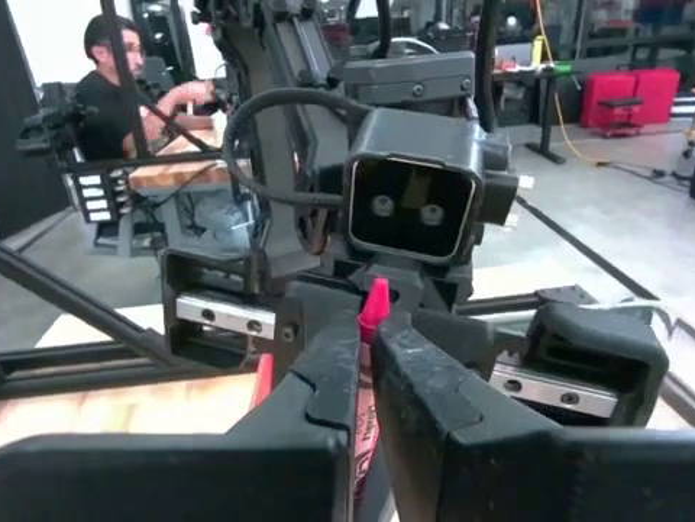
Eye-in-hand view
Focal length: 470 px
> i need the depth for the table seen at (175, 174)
146.0 centimetres
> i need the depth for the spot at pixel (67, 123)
144.9 centimetres
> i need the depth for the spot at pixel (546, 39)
422.2 centimetres
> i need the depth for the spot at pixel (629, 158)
397.7 centimetres
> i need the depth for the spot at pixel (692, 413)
44.1 centimetres
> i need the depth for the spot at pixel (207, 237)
177.8 centimetres
